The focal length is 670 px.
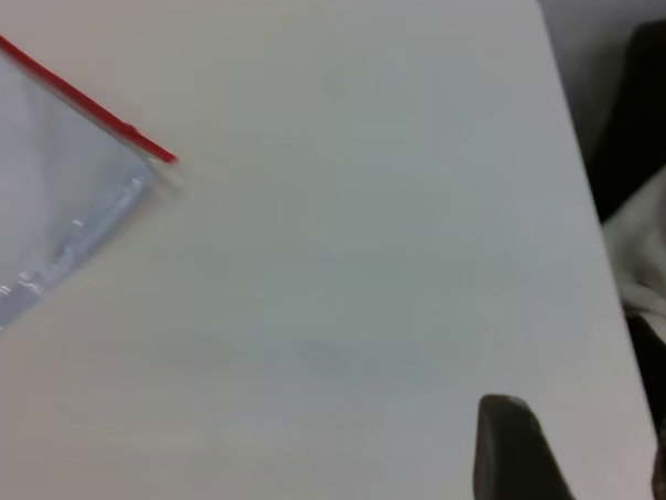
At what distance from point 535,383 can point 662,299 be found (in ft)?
1.050

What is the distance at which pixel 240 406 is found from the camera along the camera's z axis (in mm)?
472

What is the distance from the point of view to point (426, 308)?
1.729 ft

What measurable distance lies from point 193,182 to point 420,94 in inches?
9.20

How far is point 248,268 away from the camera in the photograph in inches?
20.89

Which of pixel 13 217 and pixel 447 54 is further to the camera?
pixel 447 54

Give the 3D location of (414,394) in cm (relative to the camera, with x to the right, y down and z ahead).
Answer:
(5.9, 10.5, 48.8)

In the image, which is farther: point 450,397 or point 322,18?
point 322,18

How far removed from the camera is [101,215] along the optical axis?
0.543 m

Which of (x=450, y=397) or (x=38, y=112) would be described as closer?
(x=450, y=397)

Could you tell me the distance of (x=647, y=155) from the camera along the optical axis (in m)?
0.833

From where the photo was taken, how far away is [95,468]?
17.38 inches

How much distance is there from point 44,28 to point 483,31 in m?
0.431

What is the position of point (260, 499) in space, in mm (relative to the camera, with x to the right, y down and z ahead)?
(-47, 163, 439)

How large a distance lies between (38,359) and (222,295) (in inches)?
5.37

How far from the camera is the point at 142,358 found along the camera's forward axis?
48.5 cm

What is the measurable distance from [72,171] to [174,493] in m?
0.281

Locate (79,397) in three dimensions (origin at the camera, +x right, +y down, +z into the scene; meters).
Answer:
(-0.175, 0.102, 0.465)

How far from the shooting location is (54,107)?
0.596 metres

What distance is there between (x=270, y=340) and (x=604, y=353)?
0.842 feet

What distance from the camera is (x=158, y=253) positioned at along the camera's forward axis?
1.742 feet
